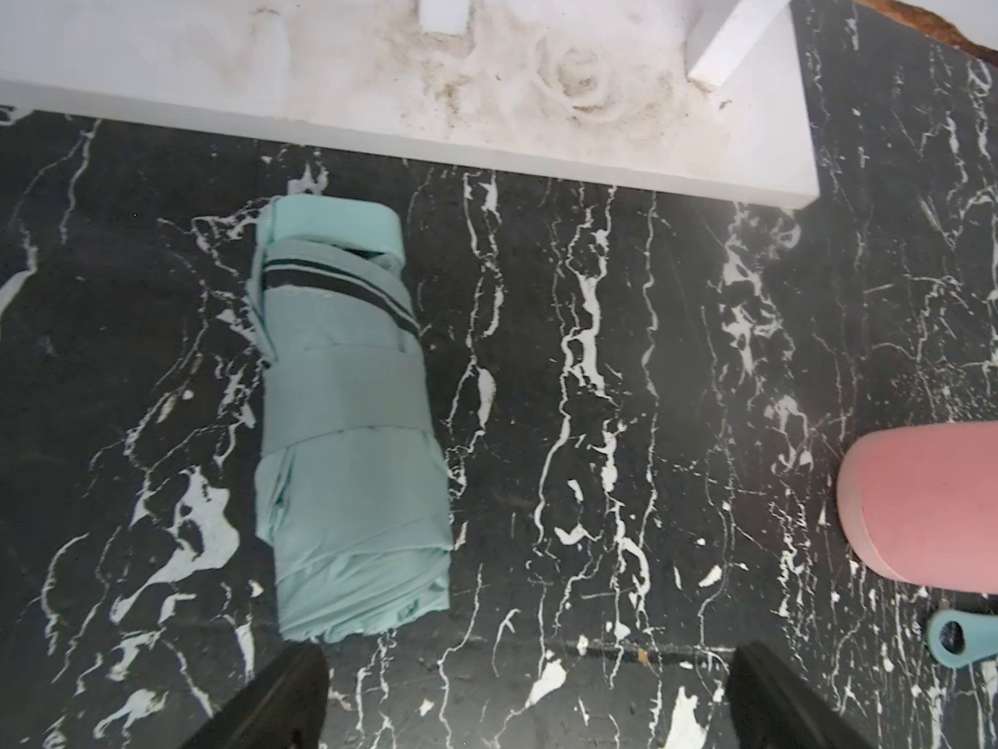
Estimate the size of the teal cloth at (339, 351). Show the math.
Actual size ≈ 16.0 cm
Opposite edges: (328, 198), (361, 633)
Size in pixels = sqrt((361 - 328)^2 + (633 - 198)^2) = 436 px
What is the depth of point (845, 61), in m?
0.352
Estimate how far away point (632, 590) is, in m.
0.237
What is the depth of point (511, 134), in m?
0.248
